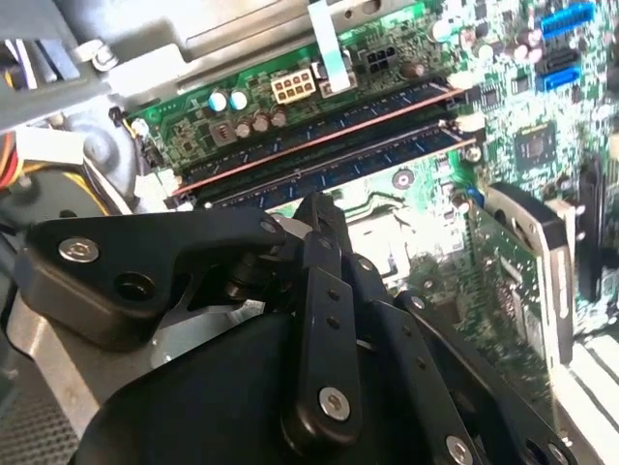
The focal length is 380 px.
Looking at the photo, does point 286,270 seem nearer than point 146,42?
Yes

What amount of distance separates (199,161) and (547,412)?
9.18 inches

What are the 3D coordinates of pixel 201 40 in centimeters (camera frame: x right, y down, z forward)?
(-5.2, -9.4, 18.6)

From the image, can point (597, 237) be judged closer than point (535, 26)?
No

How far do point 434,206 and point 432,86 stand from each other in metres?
0.071

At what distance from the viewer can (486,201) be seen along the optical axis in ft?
0.644

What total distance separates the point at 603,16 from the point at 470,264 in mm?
141

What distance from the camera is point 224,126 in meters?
0.185

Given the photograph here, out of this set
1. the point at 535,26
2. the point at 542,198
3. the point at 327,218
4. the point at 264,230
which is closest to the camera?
the point at 264,230

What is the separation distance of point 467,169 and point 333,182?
8.5 centimetres

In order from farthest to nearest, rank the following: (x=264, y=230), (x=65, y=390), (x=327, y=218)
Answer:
(x=327, y=218) > (x=264, y=230) > (x=65, y=390)

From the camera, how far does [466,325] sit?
265 millimetres

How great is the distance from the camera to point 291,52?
17.7cm

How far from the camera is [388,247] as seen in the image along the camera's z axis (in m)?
0.226

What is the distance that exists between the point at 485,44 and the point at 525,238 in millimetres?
93

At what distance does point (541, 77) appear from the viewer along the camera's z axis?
0.185 meters

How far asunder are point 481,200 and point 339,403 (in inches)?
6.65

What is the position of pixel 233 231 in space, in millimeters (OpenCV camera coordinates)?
(-19, 0, 100)

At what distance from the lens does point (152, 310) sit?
0.067m

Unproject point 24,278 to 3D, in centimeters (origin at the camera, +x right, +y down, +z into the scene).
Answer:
(-4.8, 0.8, 6.3)

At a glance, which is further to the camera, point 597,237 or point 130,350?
point 597,237

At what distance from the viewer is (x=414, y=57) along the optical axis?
7.07 inches

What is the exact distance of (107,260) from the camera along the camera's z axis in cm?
7.0
